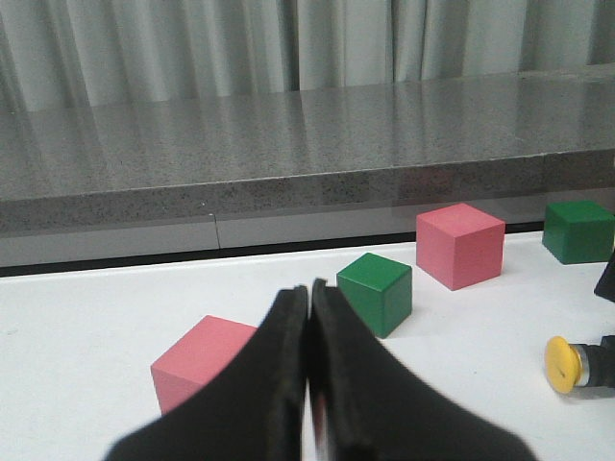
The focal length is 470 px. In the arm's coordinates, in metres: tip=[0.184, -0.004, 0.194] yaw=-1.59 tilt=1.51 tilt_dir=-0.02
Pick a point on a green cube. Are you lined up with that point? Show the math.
Green cube: at (375, 283)
Where the gripper would land if lowered straight down: below the picture
Error right in the picture ≈ 0.046 m
Error up in the picture ≈ 0.242 m
Picture right, in the arm's axes = (cos(yaw), sin(yaw)) = (cos(-1.59), sin(-1.59)) = (-0.019, -1.000)
Picture up, in the arm's axes = (-sin(yaw), cos(yaw)) = (1.000, -0.019)
Move = error right · picture right + error up · picture up = 0.046 · (-0.019, -1.000) + 0.242 · (1.000, -0.019) = (0.241, -0.051) m
New position = tip + move = (0.184, -0.004) + (0.241, -0.051) = (0.425, -0.055) m
Distance to move = √(0.241² + (-0.051)²) = 0.246 m
Lined up (within 0.02 m)? 0.246 ≥ 0.02, so no
